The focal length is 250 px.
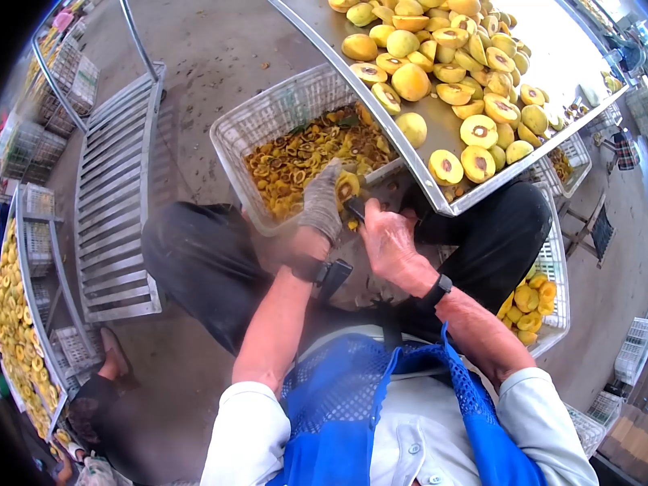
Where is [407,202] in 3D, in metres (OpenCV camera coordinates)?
(0.256, -0.127, 0.736)

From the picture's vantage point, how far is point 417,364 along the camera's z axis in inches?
11.93

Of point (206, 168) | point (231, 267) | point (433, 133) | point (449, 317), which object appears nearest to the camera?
point (449, 317)

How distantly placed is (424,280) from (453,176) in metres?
0.182

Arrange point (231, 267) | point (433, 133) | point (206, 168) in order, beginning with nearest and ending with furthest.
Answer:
point (231, 267), point (433, 133), point (206, 168)

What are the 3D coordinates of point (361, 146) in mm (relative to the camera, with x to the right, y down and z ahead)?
(114, -304, 737)

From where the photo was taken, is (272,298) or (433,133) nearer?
(272,298)

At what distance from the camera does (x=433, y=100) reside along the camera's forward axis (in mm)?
418

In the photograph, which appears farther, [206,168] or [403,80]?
[206,168]

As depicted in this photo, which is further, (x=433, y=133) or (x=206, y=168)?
(x=206, y=168)

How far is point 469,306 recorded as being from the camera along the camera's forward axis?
310 millimetres

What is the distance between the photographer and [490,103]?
344 mm

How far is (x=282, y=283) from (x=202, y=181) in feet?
2.243

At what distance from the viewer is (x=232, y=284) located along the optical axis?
1.152ft

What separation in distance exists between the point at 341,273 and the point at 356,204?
0.120 m

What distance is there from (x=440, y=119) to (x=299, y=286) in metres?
0.420

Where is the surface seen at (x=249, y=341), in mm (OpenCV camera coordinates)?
(-105, 136, 317)

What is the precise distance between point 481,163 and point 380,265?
0.265 metres

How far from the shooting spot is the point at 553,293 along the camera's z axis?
0.544 m

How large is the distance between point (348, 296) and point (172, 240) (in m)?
0.559

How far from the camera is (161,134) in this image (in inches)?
33.64

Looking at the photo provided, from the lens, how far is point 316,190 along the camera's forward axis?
38.0 cm

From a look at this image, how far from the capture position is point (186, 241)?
31.8cm
